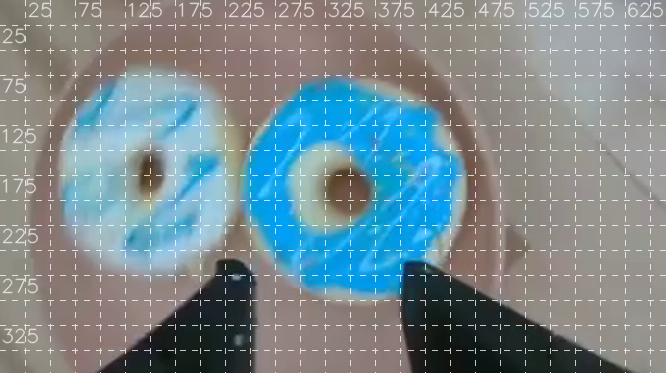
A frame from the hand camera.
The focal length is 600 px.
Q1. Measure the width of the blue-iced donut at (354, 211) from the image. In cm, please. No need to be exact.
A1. The real-world width of the blue-iced donut at (354, 211) is close to 8 centimetres.

